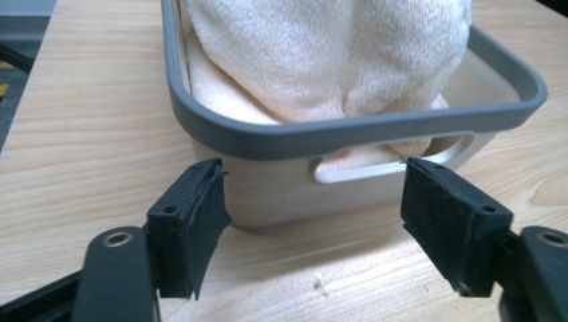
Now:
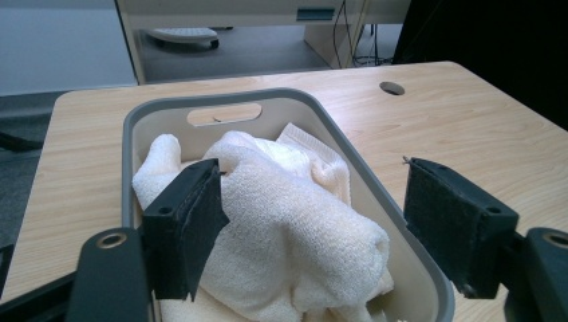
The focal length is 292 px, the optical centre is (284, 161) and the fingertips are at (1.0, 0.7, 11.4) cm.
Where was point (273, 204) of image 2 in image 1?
out of view
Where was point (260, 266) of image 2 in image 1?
[320, 35]
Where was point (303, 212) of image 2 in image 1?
out of view
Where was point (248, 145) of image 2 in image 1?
out of view
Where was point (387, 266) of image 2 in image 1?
[445, 94]
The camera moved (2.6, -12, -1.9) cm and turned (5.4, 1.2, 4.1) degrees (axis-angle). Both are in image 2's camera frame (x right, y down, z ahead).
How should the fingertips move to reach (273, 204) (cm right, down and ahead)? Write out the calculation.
Match in image 1: out of view, so can't triangulate
Estimated depth ≈ 16.6 cm
Right of the camera = (x - centre x) × depth / focal length = (273 - 284) × 16.6 / 292 = -0.6 cm
Down from the camera = (y - centre y) × depth / focal length = (204 - 161) × 16.6 / 292 = 2.4 cm
Offset = (right, down, depth) - fingertips = (-0.6, 2.4, 16.6) - (1.0, 0.7, 11.4) = (-1.6, 1.7, 5.2) cm
Between the fingers? no
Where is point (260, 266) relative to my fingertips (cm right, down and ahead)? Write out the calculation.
Match in image 1: (320, 35)
Lens distortion: small
Without the rotation = (320, 35) rotated by (-5.4, -1.2, -4.1) degrees = (305, 65)
Disparity in y = 65 - 266 = -201 px
Pixels from centre = 65 - 161 = -96 px
Depth = (focal length × move down - pixels from centre × move ahead) / disparity = (292 × (-12) - (-96) × (-1.9)) / (-201) = (-3504 - 182.4) / (-201) = -3686.4 / (-201) = 18.3 cm
Right of the camera = (x - centre x) × depth / focal length = (260 - 284) × 18.3 / 292 = -1.5 cm
Down from the camera = (y - centre y) × depth / focal length = (266 - 161) × 18.3 / 292 = 6.6 cm
Offset = (right, down, depth) - fingertips = (-1.5, 6.6, 18.3) - (1.0, 0.7, 11.4) = (-2.5, 5.9, 6.9) cm
Between the fingers? no
